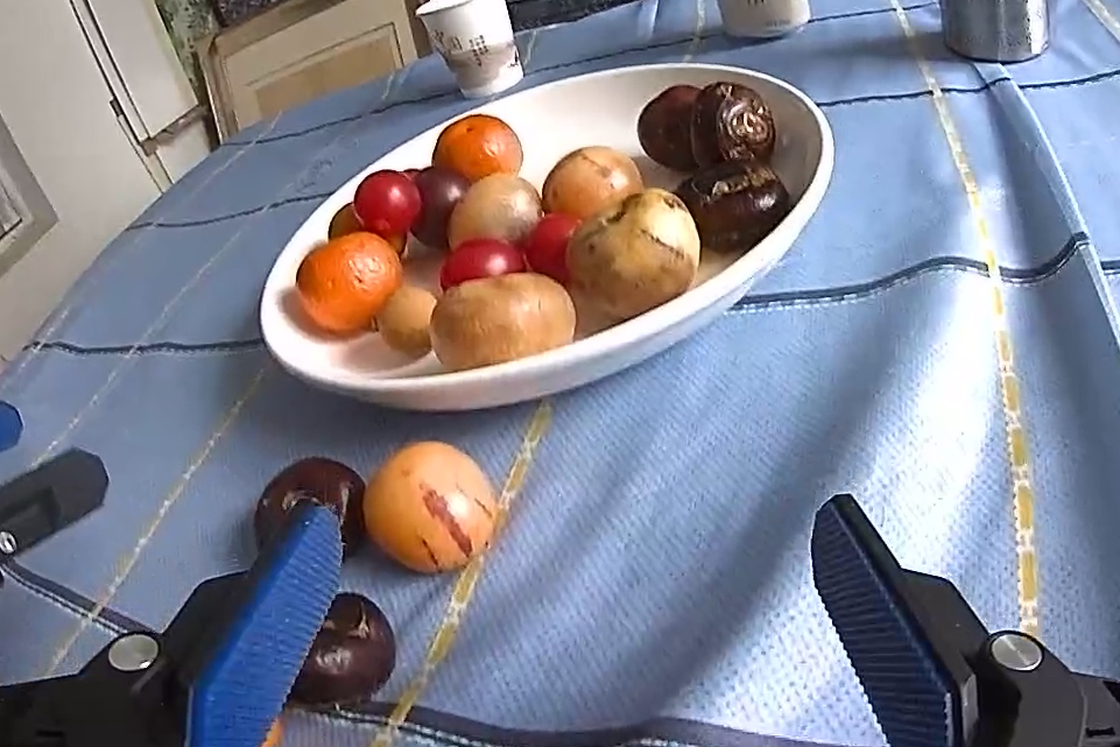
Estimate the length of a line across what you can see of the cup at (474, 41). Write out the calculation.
Physical size ≈ 6.0 cm
Endpoints: (439, 54), (512, 28)
Size in the image = √((512 − 439)² + (54 − 28)²) = 77 px
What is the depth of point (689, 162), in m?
0.312
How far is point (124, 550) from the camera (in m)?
0.246
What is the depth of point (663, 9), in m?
0.570
